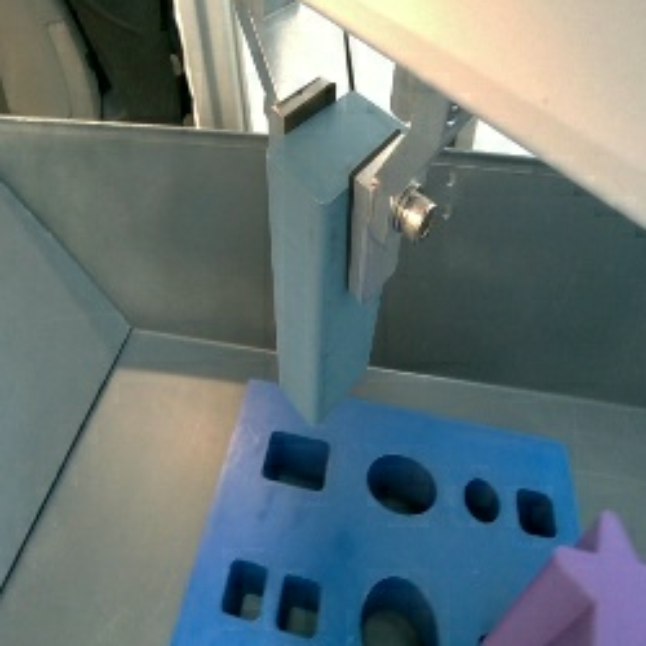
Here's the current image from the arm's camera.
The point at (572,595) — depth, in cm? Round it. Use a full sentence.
The point at (572,595) appears at a camera distance of 14 cm.
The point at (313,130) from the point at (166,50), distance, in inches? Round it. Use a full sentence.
Taking depth into account, the point at (313,130) and the point at (166,50) are 45 in apart.
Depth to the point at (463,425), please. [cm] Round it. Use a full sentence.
From the viewpoint of this photo, the point at (463,425) is 29 cm away.
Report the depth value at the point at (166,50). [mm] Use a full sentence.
The z-distance from the camera to the point at (166,50) is 1070 mm.
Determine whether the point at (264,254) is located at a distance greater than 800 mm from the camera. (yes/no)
no
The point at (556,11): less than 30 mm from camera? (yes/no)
no
